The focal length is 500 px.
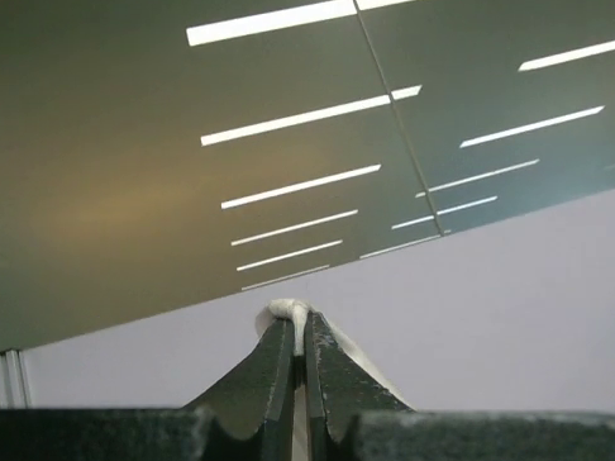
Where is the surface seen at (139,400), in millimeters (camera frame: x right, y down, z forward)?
(-237, 240, 683)

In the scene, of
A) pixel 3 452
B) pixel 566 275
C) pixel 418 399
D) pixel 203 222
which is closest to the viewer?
pixel 3 452

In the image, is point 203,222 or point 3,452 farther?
point 203,222

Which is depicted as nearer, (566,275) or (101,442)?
(101,442)

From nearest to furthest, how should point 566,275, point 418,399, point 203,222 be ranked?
point 203,222 → point 418,399 → point 566,275

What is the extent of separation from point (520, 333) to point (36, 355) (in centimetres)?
72.0

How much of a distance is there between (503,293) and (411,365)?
0.187 m

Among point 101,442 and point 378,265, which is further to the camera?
point 378,265

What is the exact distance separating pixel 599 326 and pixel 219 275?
59.7 cm

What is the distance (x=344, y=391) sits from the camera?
0.275ft

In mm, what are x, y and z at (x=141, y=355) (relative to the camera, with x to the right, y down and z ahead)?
(-239, 179, 701)

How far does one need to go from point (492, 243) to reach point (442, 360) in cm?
20.5

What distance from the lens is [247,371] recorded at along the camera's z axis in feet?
0.311

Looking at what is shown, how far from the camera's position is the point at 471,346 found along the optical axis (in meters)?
0.745

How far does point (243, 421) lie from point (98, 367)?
0.705m

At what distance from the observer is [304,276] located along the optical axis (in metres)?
0.750

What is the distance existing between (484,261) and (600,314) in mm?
205

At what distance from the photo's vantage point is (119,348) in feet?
2.299

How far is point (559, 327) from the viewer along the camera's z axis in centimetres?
76.7

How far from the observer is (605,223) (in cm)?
82.1

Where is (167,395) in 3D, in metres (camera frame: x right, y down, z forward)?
(-0.199, 0.234, 0.688)

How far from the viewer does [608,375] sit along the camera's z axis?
75.3 cm

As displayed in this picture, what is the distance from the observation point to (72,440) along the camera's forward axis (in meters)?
0.031
